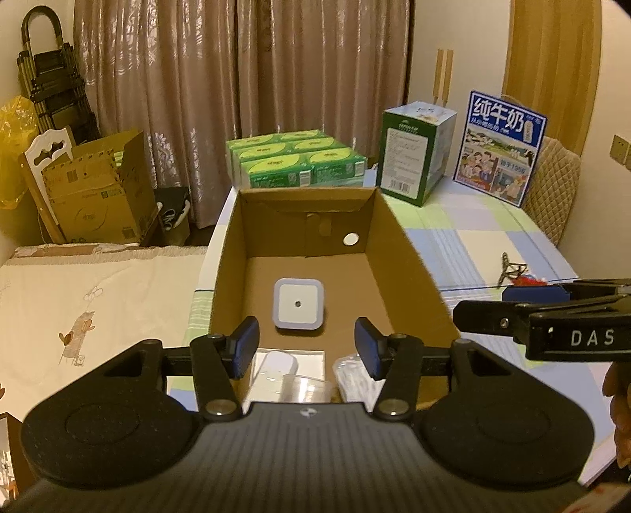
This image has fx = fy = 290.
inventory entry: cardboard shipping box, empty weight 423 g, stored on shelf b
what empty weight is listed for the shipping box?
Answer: 423 g
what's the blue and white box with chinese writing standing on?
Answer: the table with the checkered cloth
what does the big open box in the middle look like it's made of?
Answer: brown cardboard
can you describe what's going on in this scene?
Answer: a black two-fingered gripper is held over an open cardboard box on a table with a checkered cloth. the box has a few white and clear items in it, and there are green packs, a green and white carton and a blue and white box around it. behind the table there are shiny brownish curtains, and a pale bedspread is off to the left.
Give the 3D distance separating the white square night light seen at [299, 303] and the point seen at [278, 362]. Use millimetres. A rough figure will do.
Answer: 82 mm
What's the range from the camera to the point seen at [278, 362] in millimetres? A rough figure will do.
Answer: 322 mm
